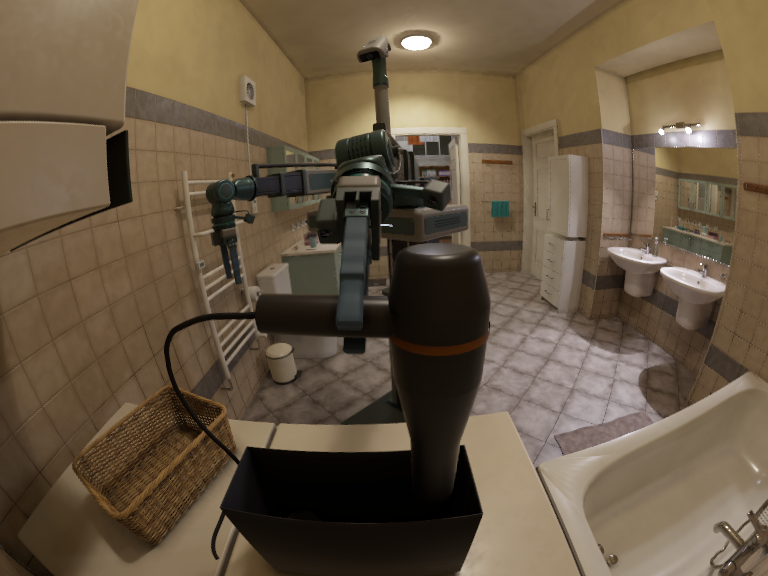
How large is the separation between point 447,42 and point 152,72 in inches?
125.10

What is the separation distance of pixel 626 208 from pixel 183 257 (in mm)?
3741

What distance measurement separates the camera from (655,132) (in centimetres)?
176.7

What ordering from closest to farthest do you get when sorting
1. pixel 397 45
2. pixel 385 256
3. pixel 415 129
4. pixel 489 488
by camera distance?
1. pixel 489 488
2. pixel 397 45
3. pixel 415 129
4. pixel 385 256

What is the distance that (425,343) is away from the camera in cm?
20.0

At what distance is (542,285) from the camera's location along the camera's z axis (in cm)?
332.4

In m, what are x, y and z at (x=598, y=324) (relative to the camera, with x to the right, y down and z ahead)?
(2.270, 0.386, 2.660)

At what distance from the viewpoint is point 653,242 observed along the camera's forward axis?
6.893 feet

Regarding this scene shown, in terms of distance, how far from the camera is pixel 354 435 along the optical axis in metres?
0.650

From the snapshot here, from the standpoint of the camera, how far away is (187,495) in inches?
16.30

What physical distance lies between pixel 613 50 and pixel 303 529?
346.9cm

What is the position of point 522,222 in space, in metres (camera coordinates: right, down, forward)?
(2.164, -1.023, 4.355)

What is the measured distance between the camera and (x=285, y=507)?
16.16 inches

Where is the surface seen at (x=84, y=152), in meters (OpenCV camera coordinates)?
(-0.370, -0.167, 0.218)

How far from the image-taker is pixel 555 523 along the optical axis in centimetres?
36.4

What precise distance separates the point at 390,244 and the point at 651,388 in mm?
2245

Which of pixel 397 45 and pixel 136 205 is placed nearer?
pixel 136 205

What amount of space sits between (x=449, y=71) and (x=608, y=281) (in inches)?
140.23

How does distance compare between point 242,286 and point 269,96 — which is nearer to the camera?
point 242,286

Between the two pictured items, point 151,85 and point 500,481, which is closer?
point 500,481

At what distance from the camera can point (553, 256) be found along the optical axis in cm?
300.9

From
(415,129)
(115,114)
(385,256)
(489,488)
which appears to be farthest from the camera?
(385,256)

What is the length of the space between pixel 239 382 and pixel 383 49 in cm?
204.2
